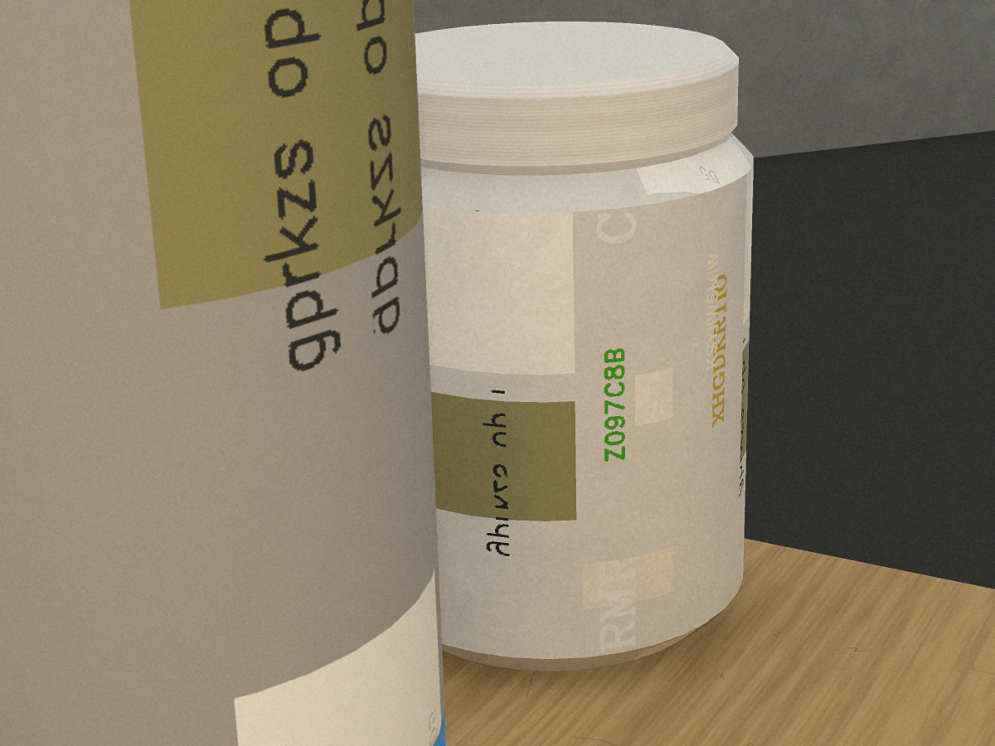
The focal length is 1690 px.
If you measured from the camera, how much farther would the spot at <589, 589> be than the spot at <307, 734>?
10.7 centimetres
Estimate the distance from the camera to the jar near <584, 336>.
28.2 centimetres
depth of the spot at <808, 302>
298.8 centimetres
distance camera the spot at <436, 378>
29.0 centimetres
